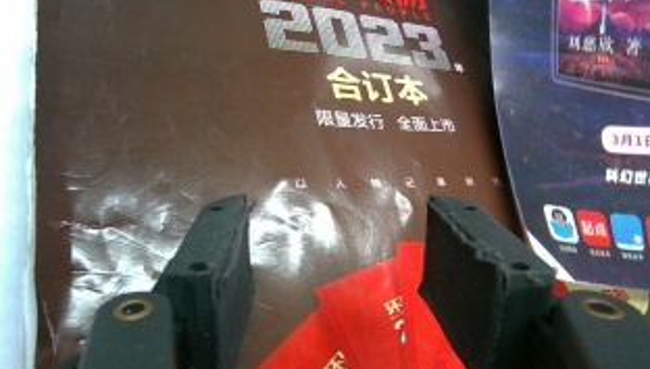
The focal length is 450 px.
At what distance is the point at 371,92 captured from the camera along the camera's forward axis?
0.526 ft

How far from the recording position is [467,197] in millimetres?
157

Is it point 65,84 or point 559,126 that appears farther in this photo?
point 559,126

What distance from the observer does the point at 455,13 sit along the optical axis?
0.207 metres

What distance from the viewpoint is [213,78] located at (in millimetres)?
134

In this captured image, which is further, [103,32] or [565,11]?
[565,11]

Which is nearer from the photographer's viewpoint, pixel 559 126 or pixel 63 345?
pixel 63 345

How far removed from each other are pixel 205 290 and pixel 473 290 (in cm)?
4.4

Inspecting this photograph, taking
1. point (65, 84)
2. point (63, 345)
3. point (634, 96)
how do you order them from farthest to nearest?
1. point (634, 96)
2. point (65, 84)
3. point (63, 345)

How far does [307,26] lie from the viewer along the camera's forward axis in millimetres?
162

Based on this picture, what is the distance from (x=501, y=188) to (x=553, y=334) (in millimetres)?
109

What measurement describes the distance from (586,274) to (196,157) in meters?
0.136

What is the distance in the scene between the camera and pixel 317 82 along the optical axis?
152mm

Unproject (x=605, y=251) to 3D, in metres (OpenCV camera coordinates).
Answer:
(0.096, 0.023, 0.159)

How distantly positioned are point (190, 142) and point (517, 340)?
9.0cm

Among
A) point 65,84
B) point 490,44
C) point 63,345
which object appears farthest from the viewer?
point 490,44

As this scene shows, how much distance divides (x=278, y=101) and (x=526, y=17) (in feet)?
0.364

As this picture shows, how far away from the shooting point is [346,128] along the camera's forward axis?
0.485 ft

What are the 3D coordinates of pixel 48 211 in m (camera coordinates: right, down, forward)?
(-0.061, 0.006, 0.096)

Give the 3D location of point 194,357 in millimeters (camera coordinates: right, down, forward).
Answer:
(-20, 26, 67)

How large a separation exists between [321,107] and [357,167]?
23mm

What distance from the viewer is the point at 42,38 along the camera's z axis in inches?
4.49

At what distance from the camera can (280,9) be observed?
0.523ft
